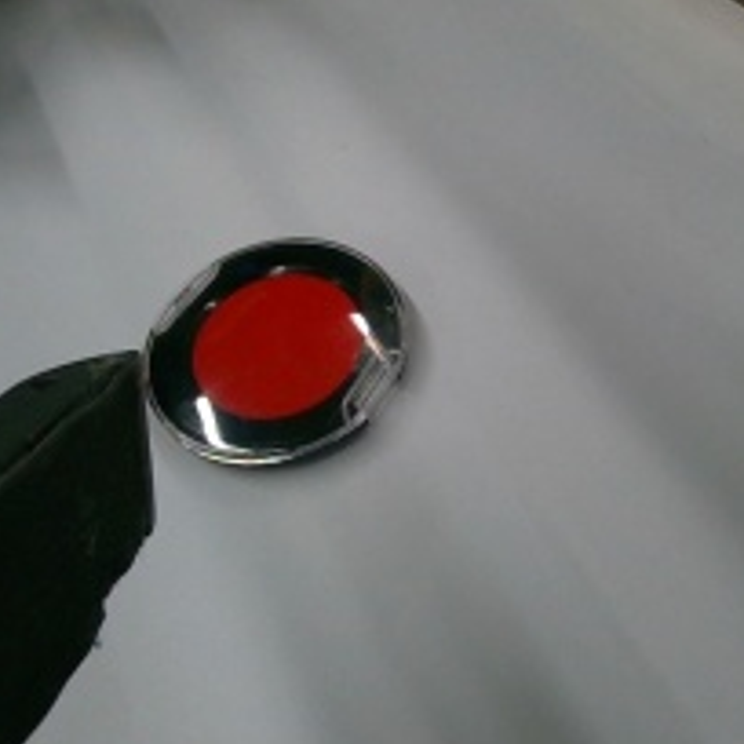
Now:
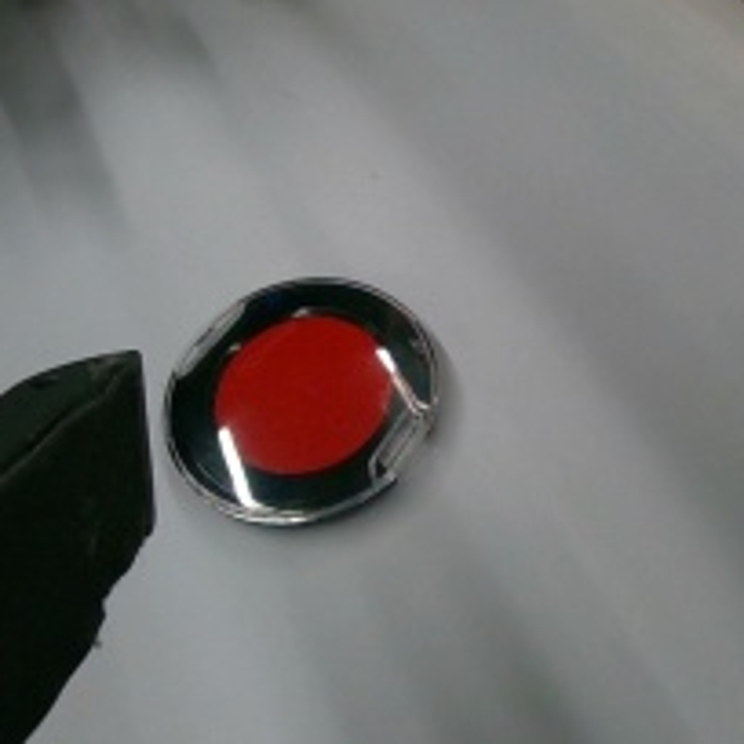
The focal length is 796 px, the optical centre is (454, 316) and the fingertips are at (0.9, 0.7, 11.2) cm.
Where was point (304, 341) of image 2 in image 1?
[279, 298]
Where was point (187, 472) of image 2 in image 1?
[167, 419]
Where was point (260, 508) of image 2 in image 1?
[235, 450]
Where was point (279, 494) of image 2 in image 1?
[253, 436]
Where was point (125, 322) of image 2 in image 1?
[99, 290]
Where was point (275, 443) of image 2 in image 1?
[250, 390]
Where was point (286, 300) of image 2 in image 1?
[262, 260]
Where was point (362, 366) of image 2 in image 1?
[336, 319]
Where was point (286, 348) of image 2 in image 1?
[261, 304]
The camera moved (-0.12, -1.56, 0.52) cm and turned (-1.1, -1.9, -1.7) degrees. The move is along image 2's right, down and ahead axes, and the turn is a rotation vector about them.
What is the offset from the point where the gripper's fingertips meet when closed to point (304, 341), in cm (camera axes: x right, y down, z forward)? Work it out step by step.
In image 1: (279, 298)
Lens distortion: small
Corrected for the turn = (279, 298) rotated by (1.1, 1.9, 1.7) degrees = (307, 278)
Parallax in y = 278 − 341 = -63 px
Pixels from centre = 278 − 316 = -38 px
Depth = (focal length × move down − pixels from centre × move ahead) ÷ parallax = (796 × (-1.56) − (-38) × 0.52) ÷ (-63) = (-1241.76 − (-19.76)) ÷ (-63) = -1222 ÷ (-63) = 19.4 cm
Right of the camera = (x − centre x) × depth ÷ focal length = (304 − 454) × 19.4 ÷ 796 = -3.7 cm
Down from the camera = (y − centre y) × depth ÷ focal length = (341 − 316) × 19.4 ÷ 796 = 0.6 cm
Offset = (right, down, depth) − fingertips = (-3.7, 0.6, 19.4) − (0.9, 0.7, 11.2) = (-4.6, -0.1, 8.2) cm
Between the fingers? no
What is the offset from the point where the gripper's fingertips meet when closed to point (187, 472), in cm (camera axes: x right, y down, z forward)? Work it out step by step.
In image 1: (167, 419)
Lens distortion: small
Corrected for the turn = (167, 419) rotated by (1.1, 1.9, 1.7) degrees = (194, 394)
Parallax in y = 394 − 472 = -78 px
Pixels from centre = 394 − 316 = 78 px
Depth = (focal length × move down − pixels from centre × move ahead) ÷ parallax = (796 × (-1.56) − 78 × 0.52) ÷ (-78) = (-1241.76 − 40.56) ÷ (-78) = -1282.32 ÷ (-78) = 16.4 cm
Right of the camera = (x − centre x) × depth ÷ focal length = (187 − 454) × 16.4 ÷ 796 = -5.5 cm
Down from the camera = (y − centre y) × depth ÷ focal length = (472 − 316) × 16.4 ÷ 796 = 3.2 cm
Offset = (right, down, depth) − fingertips = (-5.5, 3.2, 16.4) − (0.9, 0.7, 11.2) = (-6.4, 2.5, 5.2) cm
Between the fingers? no
